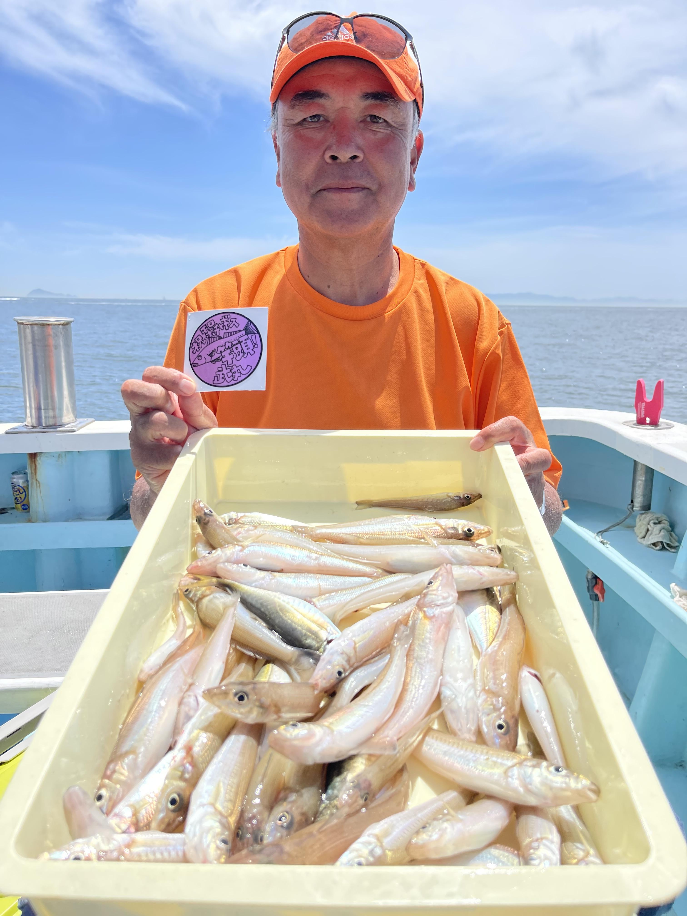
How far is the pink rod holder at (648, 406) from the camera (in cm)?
128.7
